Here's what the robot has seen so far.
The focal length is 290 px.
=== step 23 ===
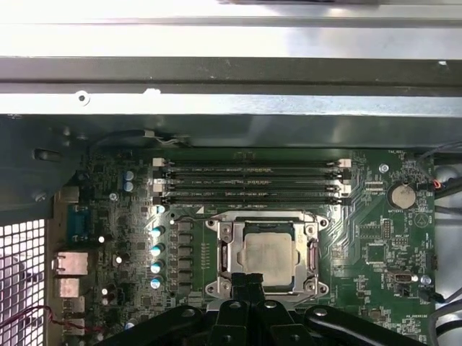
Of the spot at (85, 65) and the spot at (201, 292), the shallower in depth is the spot at (85, 65).
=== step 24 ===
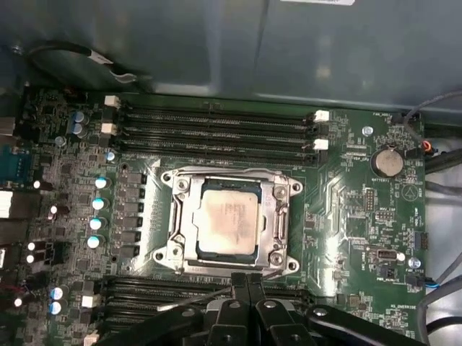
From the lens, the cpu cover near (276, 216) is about 0.199 m away.
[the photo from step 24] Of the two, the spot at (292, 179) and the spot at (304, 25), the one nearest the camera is the spot at (304, 25).
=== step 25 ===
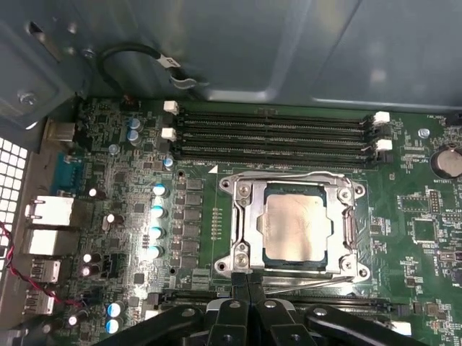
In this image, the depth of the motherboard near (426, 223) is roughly 0.197 m.
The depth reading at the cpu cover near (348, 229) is 0.189 m.
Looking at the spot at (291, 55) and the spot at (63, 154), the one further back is the spot at (63, 154).
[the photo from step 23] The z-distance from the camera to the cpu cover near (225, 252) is 0.234 m.
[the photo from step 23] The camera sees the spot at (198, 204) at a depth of 0.239 m.
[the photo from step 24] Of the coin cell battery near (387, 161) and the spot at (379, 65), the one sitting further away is the coin cell battery near (387, 161).
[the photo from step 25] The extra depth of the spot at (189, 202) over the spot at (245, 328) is 0.101 m.
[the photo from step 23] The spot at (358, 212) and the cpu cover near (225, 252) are 0.116 m apart.
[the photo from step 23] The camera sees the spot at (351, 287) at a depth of 0.239 m.
